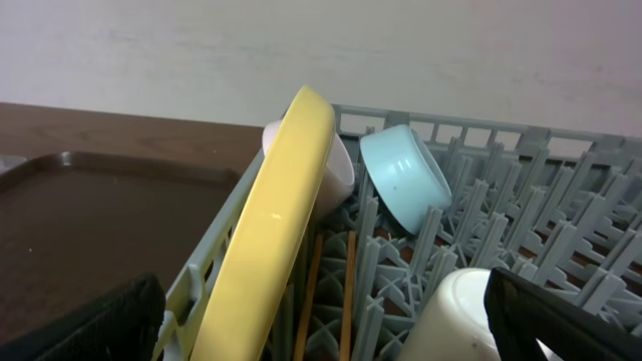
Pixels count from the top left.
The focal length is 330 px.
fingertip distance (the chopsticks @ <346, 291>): 0.194 m.
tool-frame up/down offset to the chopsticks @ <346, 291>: 0.131 m down.
